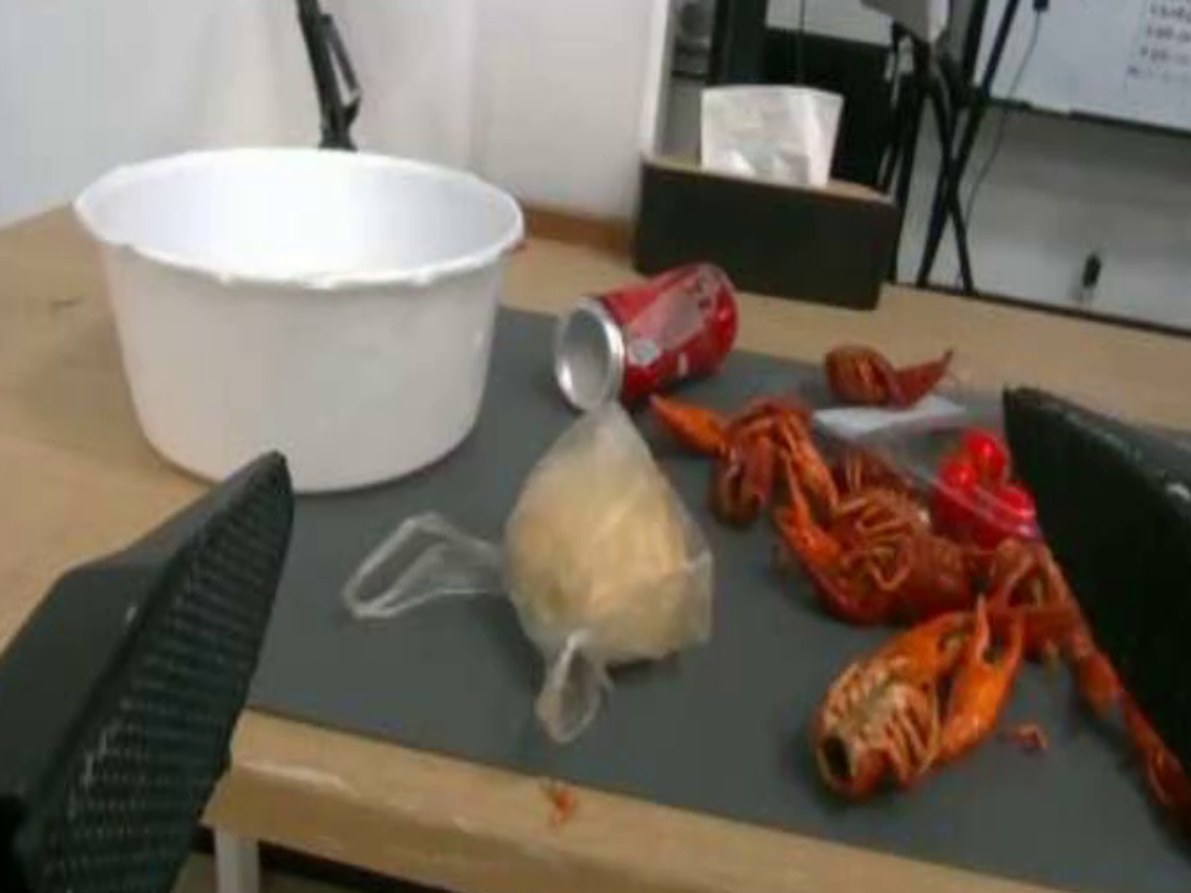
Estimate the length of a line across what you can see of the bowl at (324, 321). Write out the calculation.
Physical size ≈ 18.9 cm
Edges: (107, 290), (491, 345)
Apparent size = √((491 - 107)² + (345 - 290)²) = 388 px
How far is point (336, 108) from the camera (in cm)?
76.1
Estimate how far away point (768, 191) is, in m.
0.77
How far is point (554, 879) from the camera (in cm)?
27.9
